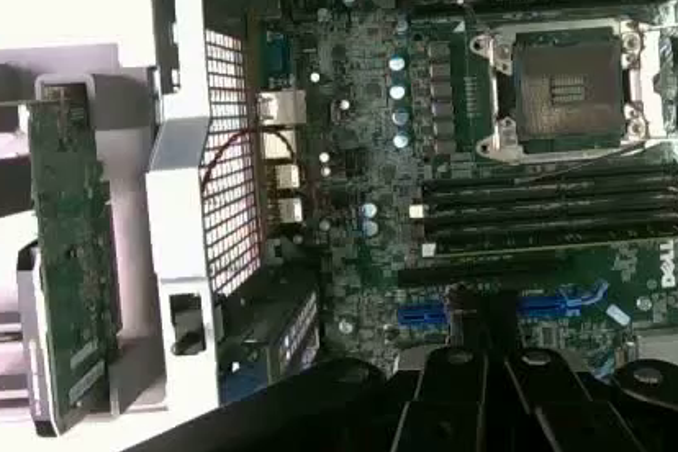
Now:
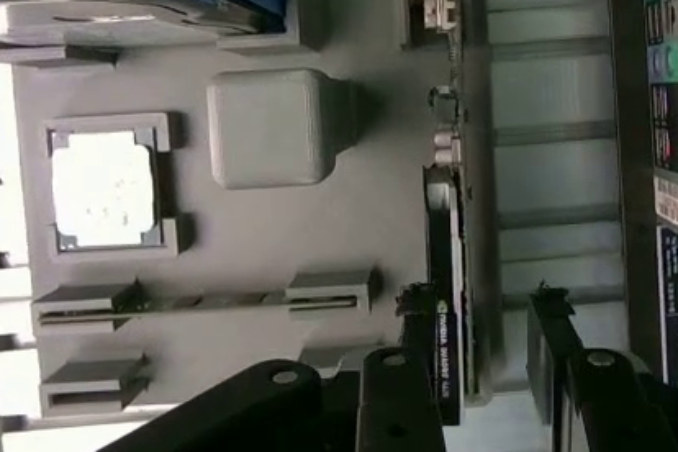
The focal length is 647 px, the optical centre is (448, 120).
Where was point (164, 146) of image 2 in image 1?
out of view
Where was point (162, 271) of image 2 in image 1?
out of view
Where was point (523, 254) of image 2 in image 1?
hidden
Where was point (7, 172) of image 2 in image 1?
out of view
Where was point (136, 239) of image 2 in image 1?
out of view
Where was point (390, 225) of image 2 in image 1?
hidden
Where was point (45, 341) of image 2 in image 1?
out of view
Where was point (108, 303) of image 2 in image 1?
out of view
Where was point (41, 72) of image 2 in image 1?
out of view
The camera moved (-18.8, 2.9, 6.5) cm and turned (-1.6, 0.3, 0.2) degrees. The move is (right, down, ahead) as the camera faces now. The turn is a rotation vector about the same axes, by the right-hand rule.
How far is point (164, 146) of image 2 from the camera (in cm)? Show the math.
Same point in image 1: out of view, so can't triangulate
Depth: about 28.5 cm
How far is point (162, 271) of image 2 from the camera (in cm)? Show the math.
Same point in image 1: out of view, so can't triangulate
Depth: about 29.6 cm
